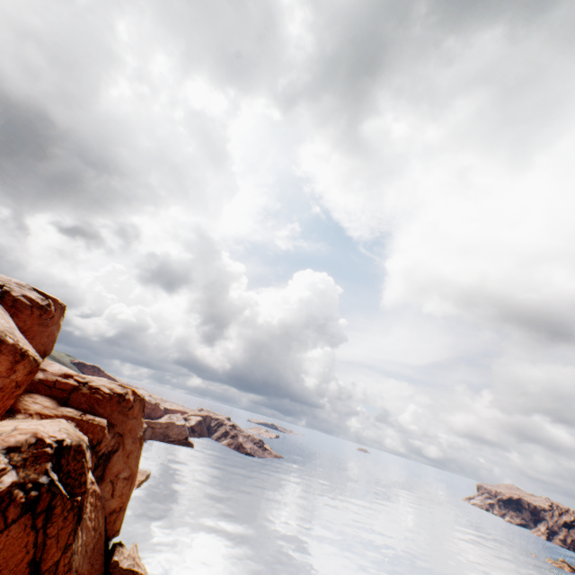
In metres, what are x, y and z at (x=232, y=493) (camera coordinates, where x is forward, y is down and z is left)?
(73.31, 52.58, 14.09)

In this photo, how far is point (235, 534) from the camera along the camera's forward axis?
53.0 m

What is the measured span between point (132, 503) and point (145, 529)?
9.65m

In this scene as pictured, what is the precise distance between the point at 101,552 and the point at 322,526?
52.7m

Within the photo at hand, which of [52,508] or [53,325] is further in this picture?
[53,325]

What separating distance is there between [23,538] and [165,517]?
39.0 meters

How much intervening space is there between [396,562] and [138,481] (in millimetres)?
57049

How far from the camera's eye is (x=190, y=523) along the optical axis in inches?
2057

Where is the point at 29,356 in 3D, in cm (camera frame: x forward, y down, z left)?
(2695, 644, 2422)

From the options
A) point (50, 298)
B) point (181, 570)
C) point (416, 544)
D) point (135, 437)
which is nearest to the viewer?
point (50, 298)

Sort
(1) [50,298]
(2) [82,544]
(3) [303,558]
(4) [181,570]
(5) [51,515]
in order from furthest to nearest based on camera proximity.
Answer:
(3) [303,558], (4) [181,570], (1) [50,298], (2) [82,544], (5) [51,515]

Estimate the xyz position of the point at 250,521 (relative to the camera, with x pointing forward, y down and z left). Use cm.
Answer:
(5994, 4879, 777)

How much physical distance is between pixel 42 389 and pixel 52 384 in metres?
1.29

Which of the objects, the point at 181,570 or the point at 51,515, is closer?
the point at 51,515

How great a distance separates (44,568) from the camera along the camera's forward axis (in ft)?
72.6

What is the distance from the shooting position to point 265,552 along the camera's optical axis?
4956cm

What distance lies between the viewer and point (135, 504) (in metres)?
53.4

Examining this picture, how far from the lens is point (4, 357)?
25.2 meters

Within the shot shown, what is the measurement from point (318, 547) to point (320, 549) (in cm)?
62

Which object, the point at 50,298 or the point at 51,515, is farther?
the point at 50,298

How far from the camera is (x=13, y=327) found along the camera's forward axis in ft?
91.9

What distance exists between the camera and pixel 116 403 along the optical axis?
43312mm

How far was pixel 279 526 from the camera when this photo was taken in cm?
6150
